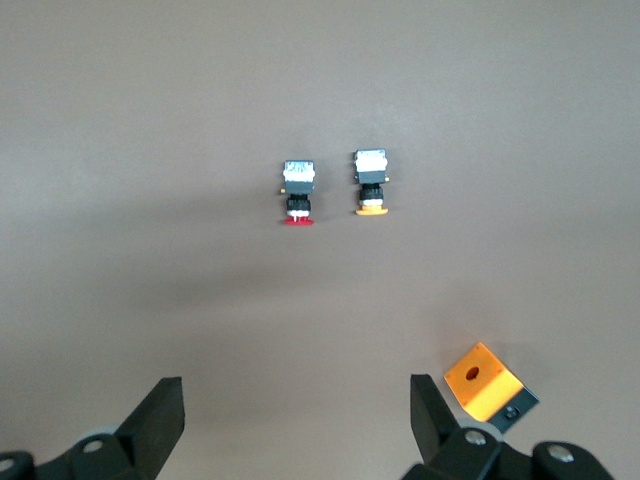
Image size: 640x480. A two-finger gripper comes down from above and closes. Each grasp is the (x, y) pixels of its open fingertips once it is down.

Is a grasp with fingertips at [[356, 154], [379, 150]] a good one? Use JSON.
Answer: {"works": false, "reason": "too_narrow"}

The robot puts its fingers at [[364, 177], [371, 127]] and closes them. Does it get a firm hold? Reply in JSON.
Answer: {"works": false, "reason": "finger_hits_object"}

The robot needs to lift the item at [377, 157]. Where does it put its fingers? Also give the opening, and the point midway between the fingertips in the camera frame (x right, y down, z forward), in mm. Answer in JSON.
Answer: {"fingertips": [[346, 182], [394, 180]], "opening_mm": 59, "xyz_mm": [59, -73, 473]}

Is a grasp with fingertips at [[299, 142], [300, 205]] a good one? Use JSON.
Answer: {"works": false, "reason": "finger_hits_object"}

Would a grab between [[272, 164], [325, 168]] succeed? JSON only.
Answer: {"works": true}

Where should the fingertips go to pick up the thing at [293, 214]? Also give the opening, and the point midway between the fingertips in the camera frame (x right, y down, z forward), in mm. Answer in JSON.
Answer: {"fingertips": [[274, 192], [321, 192]], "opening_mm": 57, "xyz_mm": [-30, -60, 474]}

